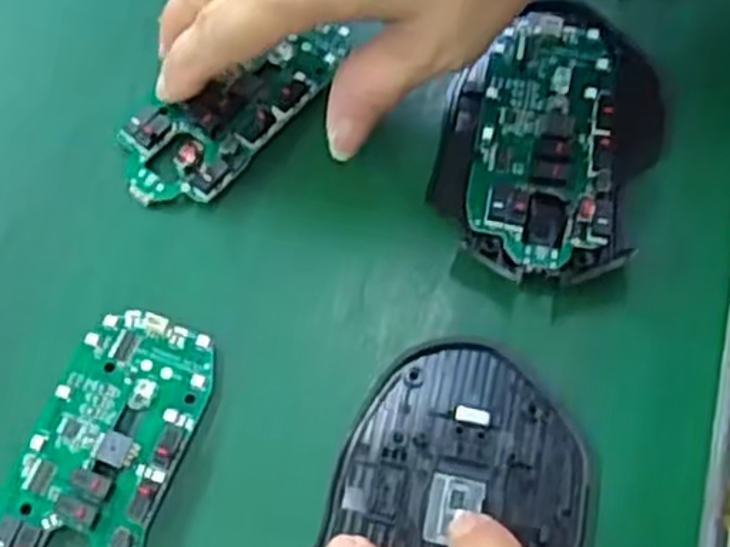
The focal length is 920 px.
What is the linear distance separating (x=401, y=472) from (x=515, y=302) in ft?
0.233

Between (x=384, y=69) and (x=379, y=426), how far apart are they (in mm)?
111

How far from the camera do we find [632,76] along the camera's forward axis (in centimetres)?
34.0

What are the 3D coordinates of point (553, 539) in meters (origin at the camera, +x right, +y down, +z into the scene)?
(0.056, 0.079, 0.269)

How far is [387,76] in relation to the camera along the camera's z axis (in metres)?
0.291

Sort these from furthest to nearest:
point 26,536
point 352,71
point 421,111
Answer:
point 421,111 > point 352,71 > point 26,536

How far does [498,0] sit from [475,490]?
141 mm

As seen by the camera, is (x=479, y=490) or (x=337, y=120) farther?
(x=337, y=120)

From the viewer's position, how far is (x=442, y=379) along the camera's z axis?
0.287 metres

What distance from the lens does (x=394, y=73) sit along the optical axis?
0.288m

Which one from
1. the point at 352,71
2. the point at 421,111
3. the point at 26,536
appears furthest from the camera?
the point at 421,111

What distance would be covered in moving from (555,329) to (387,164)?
3.26 inches

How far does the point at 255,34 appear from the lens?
27.9cm

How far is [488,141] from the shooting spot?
12.64 inches

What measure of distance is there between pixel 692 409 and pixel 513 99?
0.122 metres

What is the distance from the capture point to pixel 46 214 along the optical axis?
31.0 cm

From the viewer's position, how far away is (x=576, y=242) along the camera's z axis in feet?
1.001

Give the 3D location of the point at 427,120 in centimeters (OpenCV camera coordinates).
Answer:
(2.2, -5.4, 32.9)

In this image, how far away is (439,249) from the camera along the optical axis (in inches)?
12.41

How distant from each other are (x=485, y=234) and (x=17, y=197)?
0.159m

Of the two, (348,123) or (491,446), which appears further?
(348,123)

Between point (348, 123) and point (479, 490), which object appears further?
point (348, 123)

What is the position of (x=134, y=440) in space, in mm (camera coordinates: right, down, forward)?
(-70, 51, 275)
